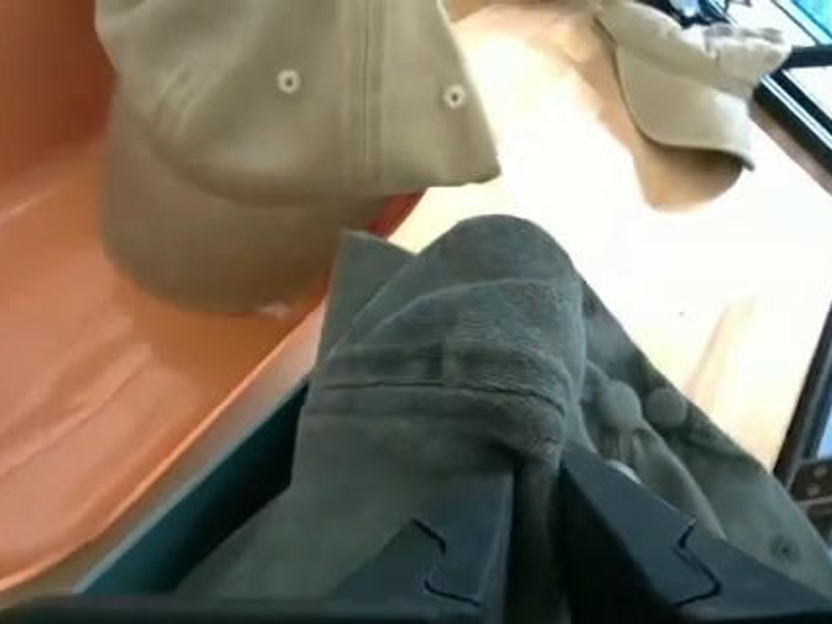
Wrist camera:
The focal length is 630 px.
Q: The orange bin at pixel 24,383 is fixed in place; which horizontal direction should the tan hat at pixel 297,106 be shifted to reach it?
A: Left.
Q: In the image, is the tan hat up or down from the orange bin at pixel 24,383?
A: Up.
